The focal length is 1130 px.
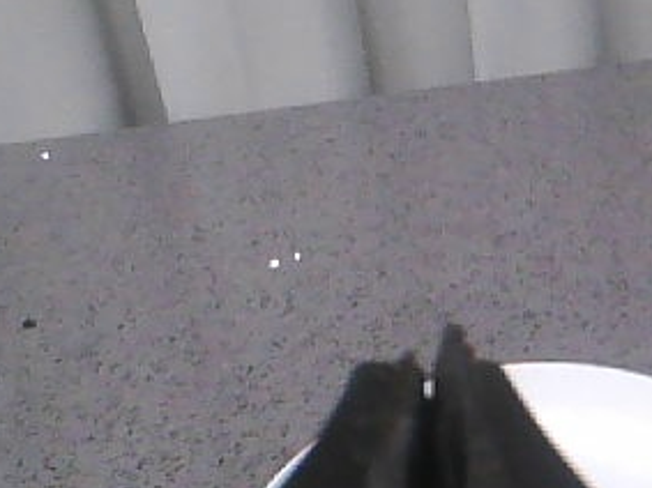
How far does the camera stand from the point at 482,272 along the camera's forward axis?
509 mm

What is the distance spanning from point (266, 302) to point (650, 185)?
0.649 ft

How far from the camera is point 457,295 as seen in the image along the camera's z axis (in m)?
0.497

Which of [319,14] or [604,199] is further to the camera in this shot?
[319,14]

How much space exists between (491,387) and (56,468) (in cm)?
36.7

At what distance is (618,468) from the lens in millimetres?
384

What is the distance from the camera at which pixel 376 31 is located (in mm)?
712

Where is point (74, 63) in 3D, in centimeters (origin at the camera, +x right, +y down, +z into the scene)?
(-15.5, -11.3, 71.9)

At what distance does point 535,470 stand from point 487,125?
56.2 centimetres

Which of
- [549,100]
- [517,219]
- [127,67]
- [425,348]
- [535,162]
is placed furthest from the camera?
[127,67]

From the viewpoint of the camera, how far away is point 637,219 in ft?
1.718

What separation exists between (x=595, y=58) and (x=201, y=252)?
0.284 metres

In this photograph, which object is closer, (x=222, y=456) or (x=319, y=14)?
(x=222, y=456)

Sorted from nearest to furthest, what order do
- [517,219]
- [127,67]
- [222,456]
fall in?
1. [222,456]
2. [517,219]
3. [127,67]

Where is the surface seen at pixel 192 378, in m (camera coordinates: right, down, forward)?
(-0.055, 0.056, 0.483)

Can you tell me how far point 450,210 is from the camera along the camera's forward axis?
1.852 feet

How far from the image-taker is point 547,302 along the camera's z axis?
1.576 ft

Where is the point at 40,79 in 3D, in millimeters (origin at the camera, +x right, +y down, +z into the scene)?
(-177, -103, 723)

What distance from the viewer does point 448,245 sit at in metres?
0.537

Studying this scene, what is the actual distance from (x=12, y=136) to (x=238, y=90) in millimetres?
147

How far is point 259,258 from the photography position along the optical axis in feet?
1.838

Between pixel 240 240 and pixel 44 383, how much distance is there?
0.410ft

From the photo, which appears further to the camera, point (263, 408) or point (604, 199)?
point (604, 199)
